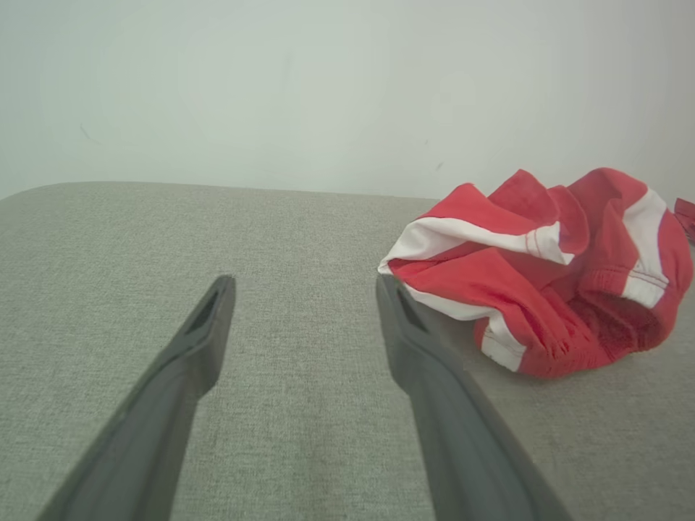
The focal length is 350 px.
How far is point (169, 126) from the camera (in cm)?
56.5
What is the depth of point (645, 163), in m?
0.615
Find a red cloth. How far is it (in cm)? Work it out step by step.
Position in the image: (557, 263)
Endpoints: (459, 187), (659, 342)
Size in the image = √((659 - 459)² + (342 - 187)²) = 253 px
Real size ≈ 16.4 cm
Depth = focal length × real size / size in the image = 350 × 16.4 / 253 = 22.7 cm
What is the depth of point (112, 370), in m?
0.202
